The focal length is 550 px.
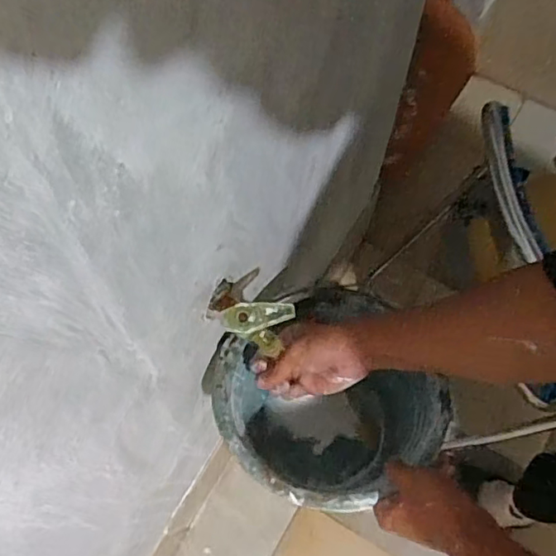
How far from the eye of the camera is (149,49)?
0.268 metres

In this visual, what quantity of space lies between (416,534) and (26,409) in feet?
1.196

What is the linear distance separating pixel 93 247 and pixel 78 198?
0.133 feet

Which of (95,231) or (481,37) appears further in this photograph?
(481,37)

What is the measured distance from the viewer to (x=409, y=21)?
2.627ft

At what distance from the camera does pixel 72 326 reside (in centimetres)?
33.5

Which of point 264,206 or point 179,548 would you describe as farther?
point 179,548

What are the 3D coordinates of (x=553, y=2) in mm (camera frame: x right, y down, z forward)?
(652, -654, 1315)

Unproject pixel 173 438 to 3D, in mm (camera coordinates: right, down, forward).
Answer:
(-128, 195, 677)

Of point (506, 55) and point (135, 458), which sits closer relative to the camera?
point (135, 458)

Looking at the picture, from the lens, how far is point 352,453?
74.9 cm

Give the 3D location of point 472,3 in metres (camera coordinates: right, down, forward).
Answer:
(0.455, -0.643, 1.301)

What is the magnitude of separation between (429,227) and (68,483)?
847 millimetres

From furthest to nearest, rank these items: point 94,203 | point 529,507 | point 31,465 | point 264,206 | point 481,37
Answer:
point 481,37 → point 529,507 → point 264,206 → point 31,465 → point 94,203

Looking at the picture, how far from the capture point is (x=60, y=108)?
235 mm

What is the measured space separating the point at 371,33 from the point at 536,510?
0.914 meters

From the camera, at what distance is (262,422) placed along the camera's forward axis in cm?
74.4

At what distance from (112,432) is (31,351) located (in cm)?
20.3

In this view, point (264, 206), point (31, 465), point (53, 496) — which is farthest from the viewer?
point (264, 206)

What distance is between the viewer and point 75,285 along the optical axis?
315 millimetres

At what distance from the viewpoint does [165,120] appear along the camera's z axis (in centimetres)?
31.3

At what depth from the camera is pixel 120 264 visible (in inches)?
13.78

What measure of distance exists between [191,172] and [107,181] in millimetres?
92
